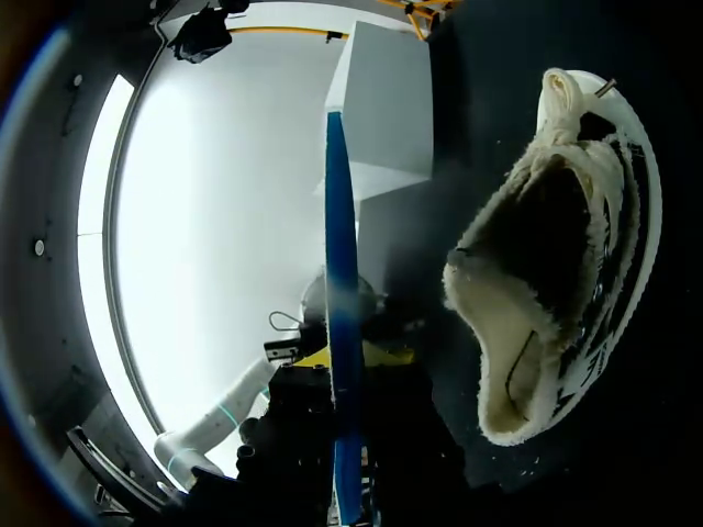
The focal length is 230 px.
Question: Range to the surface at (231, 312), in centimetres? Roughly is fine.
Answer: Close to 79 centimetres.

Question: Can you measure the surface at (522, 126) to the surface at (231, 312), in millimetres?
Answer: Somewhere around 954 millimetres.

